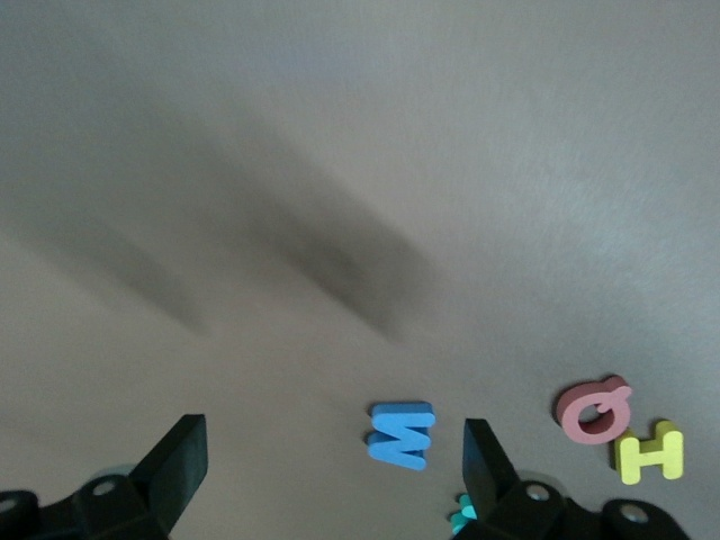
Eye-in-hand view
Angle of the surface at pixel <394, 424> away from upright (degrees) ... 87
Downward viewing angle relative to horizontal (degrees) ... 69
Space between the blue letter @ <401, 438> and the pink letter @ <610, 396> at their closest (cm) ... 6.0
